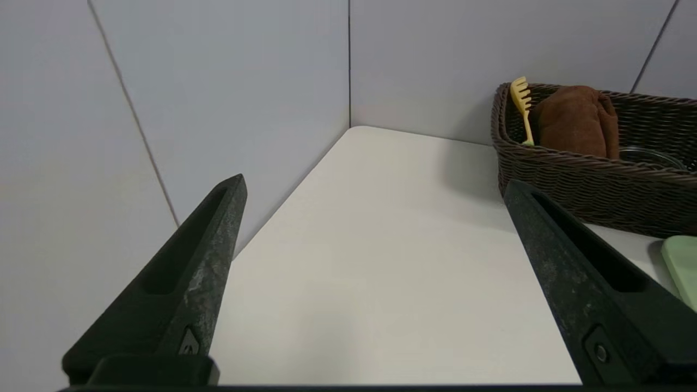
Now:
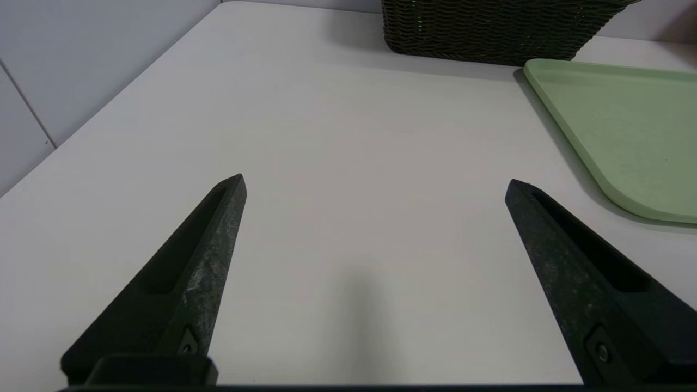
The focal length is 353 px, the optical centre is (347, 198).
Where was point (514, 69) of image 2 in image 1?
[649, 241]
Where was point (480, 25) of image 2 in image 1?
[606, 197]
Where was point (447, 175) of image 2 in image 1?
out of view
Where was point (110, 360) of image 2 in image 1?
on the gripper
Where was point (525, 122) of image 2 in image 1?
hidden
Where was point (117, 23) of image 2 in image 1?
[264, 178]
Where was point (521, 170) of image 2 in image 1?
out of view
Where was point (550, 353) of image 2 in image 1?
out of view
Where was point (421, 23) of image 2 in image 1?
[538, 188]
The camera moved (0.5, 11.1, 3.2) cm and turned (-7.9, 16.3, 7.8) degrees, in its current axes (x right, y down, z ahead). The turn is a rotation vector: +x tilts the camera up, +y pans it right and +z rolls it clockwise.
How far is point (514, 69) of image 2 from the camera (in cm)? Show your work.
In image 1: (649, 241)
Lens distortion: small
With the camera's turn undone = (649, 241) rotated by (7.9, -16.3, -7.8) degrees = (506, 161)
Shift in y = 161 - 69 = 92 px
Pixels from centre = 161 - 198 = -37 px
Depth = (focal length × move down - pixels from centre × move ahead) / shift = (353 × 11.1 - (-37) × 3.2) / 92 = (3918.3 - (-118.4)) / 92 = 4036.7 / 92 = 43.9 cm
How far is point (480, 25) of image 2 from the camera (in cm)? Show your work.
In image 1: (606, 197)
Lens distortion: small
With the camera's turn undone = (606, 197) rotated by (7.9, -16.3, -7.8) degrees = (473, 127)
Shift in y = 127 - 25 = 102 px
Pixels from centre = 127 - 198 = -71 px
Depth = (focal length × move down - pixels from centre × move ahead) / shift = (353 × 11.1 - (-71) × 3.2) / 102 = (3918.3 - (-227.2)) / 102 = 4145.5 / 102 = 40.6 cm
